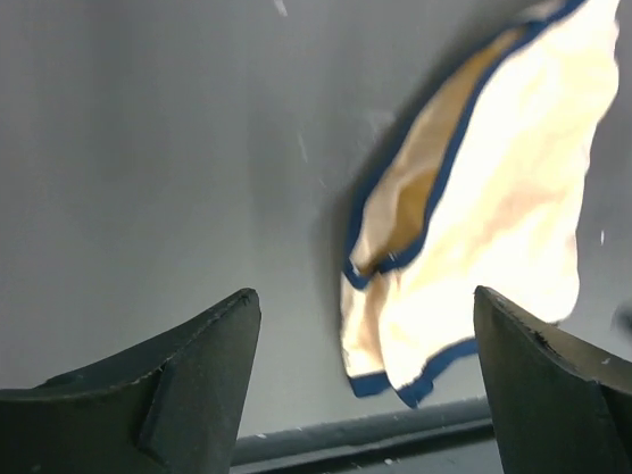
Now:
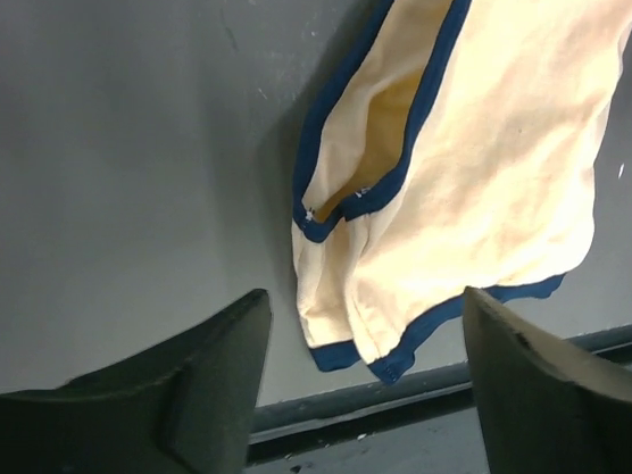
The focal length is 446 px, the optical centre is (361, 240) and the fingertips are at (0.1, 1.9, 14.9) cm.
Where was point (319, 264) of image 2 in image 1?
[360, 307]
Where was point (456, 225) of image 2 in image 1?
[466, 279]
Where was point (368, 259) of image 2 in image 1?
[398, 304]
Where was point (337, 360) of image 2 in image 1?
[370, 387]
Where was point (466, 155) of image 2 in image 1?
[471, 226]
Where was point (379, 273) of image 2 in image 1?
[406, 316]
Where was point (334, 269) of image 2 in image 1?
[371, 312]
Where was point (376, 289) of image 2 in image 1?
[404, 328]
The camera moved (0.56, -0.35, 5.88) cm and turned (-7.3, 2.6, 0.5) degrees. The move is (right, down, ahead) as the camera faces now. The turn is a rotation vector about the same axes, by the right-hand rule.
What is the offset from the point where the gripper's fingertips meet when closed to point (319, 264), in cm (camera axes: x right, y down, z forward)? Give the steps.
Same point in image 1: (360, 307)
Lens distortion: small
With the camera's turn undone = (360, 307) rotated by (7.3, -2.6, -0.5) degrees = (340, 250)
Disparity in x = 340 - 319 = 21 px
Pixels from centre = 340 - 361 = -21 px
Depth = (focal length * move right - pixels from centre * move ahead) / disparity = (446 * 0.56 - (-21) * 5.88) / 21 = (249.76 - (-123.48)) / 21 = 373.24 / 21 = 17.8 cm
Right of the camera = (x - centre x) * depth / focal length = (319 - 361) * 17.8 / 446 = -1.7 cm
Down from the camera = (y - centre y) * depth / focal length = (264 - 240) * 17.8 / 446 = 1.0 cm
From the fingertips = (right, down, depth) - fingertips = (-1.7, 1.0, 17.8) - (0.1, 1.9, 14.9) = (-1.8, -0.9, 2.9) cm
Would closing now pinch that exact spot? no
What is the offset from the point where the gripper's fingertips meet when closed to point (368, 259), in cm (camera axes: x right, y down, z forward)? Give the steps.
Same point in image 1: (398, 304)
Lens distortion: small, but the point shifts too little to triangulate reliably
Depth by eye ≈ 17.8 cm
Right of the camera = (x - centre x) * depth / focal length = (368 - 361) * 17.8 / 446 = 0.3 cm
Down from the camera = (y - centre y) * depth / focal length = (259 - 240) * 17.8 / 446 = 0.8 cm
From the fingertips = (right, down, depth) - fingertips = (0.3, 0.8, 17.8) - (0.1, 1.9, 14.9) = (0.2, -1.1, 2.9) cm
Would closing now pinch that exact spot? no
